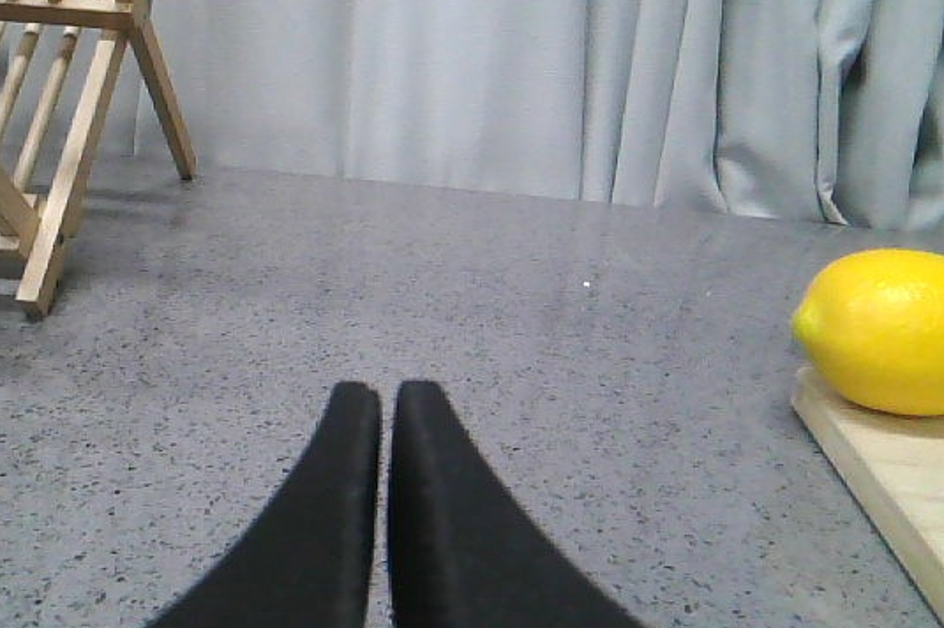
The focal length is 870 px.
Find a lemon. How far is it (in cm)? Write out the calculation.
Location: (872, 323)
Opposite edges: (872, 251), (872, 408)
Span in the image = 408 − 251 = 157 px
True span ≈ 6.0 cm
Depth = focal length × true span ÷ span in the image = 870 × 6.0 ÷ 157 = 33.2 cm
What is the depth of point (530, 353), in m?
0.422
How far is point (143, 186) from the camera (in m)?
0.655
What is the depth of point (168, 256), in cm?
51.7
